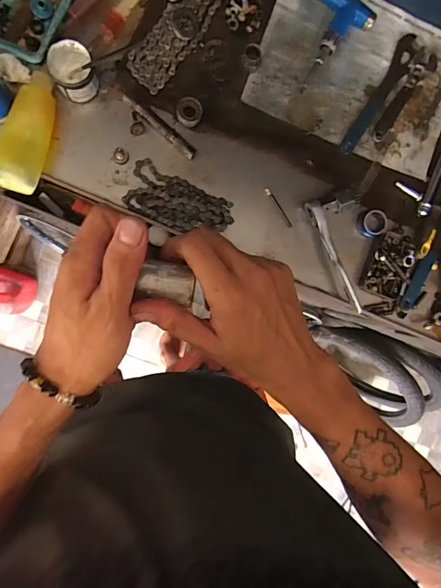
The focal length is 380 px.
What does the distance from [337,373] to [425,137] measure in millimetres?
444

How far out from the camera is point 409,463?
0.313 meters

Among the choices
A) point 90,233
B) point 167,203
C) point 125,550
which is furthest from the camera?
point 167,203

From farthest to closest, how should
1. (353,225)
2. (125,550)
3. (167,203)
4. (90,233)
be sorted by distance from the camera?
(353,225)
(167,203)
(90,233)
(125,550)

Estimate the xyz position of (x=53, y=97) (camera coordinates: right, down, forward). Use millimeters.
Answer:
(-214, -250, 483)

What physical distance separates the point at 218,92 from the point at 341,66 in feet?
0.595

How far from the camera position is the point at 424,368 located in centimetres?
113.0

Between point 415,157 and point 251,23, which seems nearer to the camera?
point 251,23

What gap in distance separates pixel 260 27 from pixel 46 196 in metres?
0.492

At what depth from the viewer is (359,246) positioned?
0.568 m

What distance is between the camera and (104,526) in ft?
0.806

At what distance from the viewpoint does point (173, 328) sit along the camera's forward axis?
0.265 meters

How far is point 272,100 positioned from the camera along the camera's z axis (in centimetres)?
52.8

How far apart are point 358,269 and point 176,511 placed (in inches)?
17.03

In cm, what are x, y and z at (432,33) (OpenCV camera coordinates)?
(30.4, -37.3, 54.2)

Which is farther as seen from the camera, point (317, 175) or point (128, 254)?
point (317, 175)

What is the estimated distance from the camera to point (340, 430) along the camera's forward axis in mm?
303

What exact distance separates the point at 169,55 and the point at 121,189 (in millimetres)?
191

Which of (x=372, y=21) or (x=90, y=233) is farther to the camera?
(x=372, y=21)

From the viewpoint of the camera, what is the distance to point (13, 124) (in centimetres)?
46.3

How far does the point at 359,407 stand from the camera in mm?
309

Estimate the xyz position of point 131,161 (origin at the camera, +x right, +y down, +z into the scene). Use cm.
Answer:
(-12.1, -18.1, 51.7)

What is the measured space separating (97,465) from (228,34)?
0.551 metres
